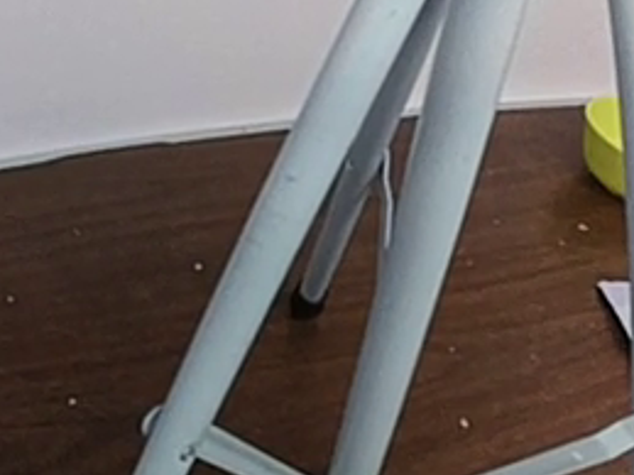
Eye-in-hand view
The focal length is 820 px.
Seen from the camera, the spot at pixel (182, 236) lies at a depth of 20 inches.
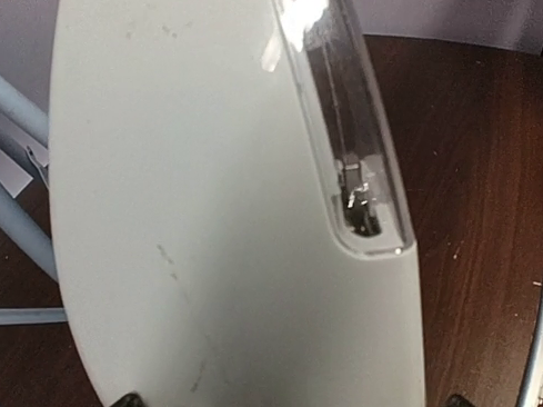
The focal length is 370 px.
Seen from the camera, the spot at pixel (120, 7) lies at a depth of 3 inches.
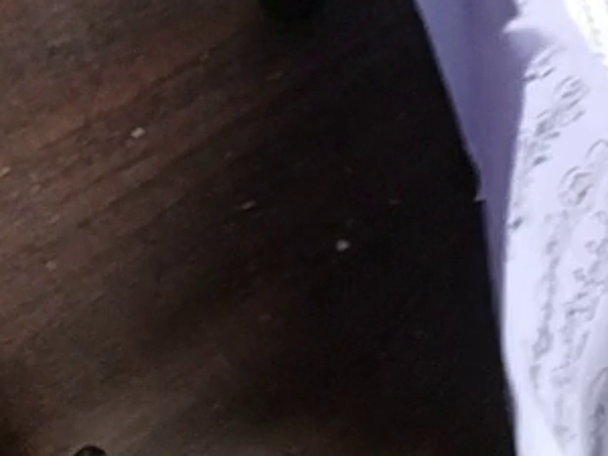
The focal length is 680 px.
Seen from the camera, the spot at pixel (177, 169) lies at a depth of 6 inches.
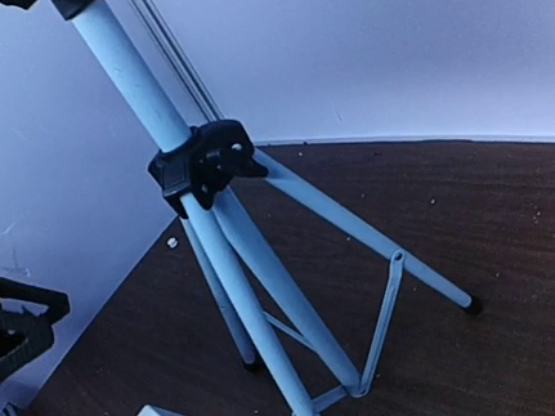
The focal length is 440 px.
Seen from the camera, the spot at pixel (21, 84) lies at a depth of 26 inches.
